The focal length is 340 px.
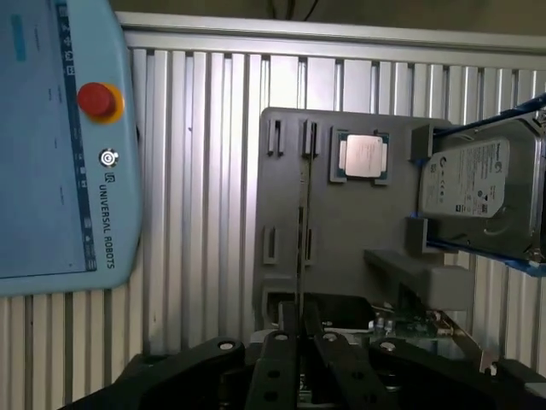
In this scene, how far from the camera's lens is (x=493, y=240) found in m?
0.249

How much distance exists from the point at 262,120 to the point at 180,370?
29.7 centimetres

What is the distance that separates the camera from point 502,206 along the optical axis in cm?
24.2

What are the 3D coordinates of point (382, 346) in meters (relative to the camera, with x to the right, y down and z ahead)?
(0.033, 0.041, 0.101)

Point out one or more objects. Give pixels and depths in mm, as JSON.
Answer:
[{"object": "hard drive", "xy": [478, 183], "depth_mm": 267}, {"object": "holder tray", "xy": [341, 222], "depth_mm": 357}, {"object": "ram", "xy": [300, 222], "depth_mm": 349}, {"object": "processor chip", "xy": [363, 155], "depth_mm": 342}, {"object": "blue teach pendant", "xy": [60, 145], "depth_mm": 310}]

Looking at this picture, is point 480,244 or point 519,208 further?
point 480,244

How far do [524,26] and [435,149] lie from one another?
1.307 metres

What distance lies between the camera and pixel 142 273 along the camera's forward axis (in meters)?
0.352

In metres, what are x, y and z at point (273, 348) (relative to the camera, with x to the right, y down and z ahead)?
(0.000, 0.042, 0.101)

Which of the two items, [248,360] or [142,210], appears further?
[142,210]

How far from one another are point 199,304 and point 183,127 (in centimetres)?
18.8

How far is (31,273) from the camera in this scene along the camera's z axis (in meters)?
0.318

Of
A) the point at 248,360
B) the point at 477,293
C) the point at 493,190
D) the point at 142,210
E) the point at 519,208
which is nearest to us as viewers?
the point at 248,360

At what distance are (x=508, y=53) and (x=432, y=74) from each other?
9.3 cm

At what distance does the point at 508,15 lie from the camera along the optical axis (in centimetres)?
120.4

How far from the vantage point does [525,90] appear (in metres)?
0.374

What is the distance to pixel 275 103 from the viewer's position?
355 mm

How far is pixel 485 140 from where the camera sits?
260 millimetres
